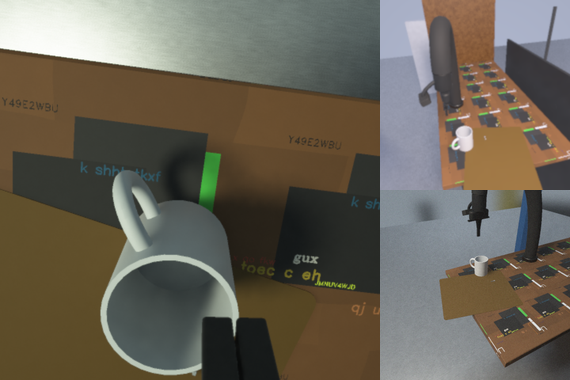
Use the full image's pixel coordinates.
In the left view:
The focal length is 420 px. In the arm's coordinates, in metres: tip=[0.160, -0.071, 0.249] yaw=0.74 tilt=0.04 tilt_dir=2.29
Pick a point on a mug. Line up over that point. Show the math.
Mug: pixel (165, 291)
Spot straight below the gripper: (212, 164)
Offset right in the image ≈ -0.030 m
Offset up in the image ≈ -0.091 m
Image right, in the arm's axes = (cos(yaw), sin(yaw)) = (cos(0.74), sin(0.74)) = (0.738, 0.674)
Image up, in the arm's axes = (-sin(yaw), cos(yaw)) = (-0.674, 0.738)
Move = offset right · image right + offset up · image up = -0.030 · (0.738, 0.674) + (-0.091) · (-0.674, 0.738) = (0.039, -0.087) m
Goal = tip + move = (0.160, -0.071) + (0.039, -0.087) = (0.199, -0.158) m
Length of the move = √(0.039² + (-0.087)²) = 0.095 m
Lined up already (within 0.02 m)? 0.095 ≥ 0.02, so no
